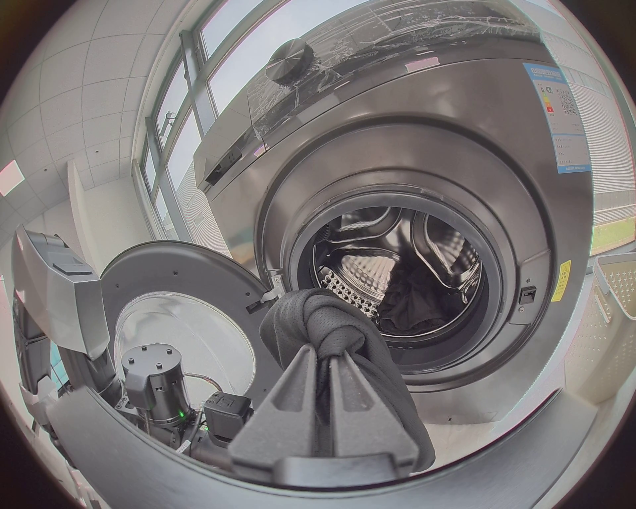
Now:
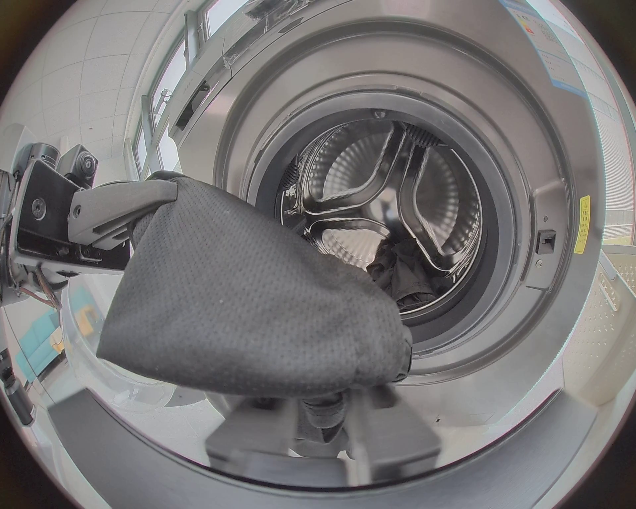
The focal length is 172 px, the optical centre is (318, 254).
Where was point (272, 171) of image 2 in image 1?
[311, 239]
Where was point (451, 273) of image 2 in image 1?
[459, 290]
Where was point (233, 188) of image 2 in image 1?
[274, 247]
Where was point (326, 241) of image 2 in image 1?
[345, 264]
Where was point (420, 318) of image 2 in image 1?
[433, 340]
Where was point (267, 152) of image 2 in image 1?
[309, 228]
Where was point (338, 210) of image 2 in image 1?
[356, 240]
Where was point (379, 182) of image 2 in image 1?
[392, 217]
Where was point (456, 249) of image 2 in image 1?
[464, 267]
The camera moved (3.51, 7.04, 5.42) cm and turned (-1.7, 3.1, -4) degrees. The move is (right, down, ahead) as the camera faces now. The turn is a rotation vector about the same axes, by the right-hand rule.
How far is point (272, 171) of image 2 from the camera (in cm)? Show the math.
Same point in image 1: (311, 239)
Lens distortion: too large to triangulate
Depth by eye: about 19.4 cm
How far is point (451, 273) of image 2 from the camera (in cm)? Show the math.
Same point in image 1: (459, 290)
Lens distortion: too large to triangulate
Depth by eye: about 39.1 cm
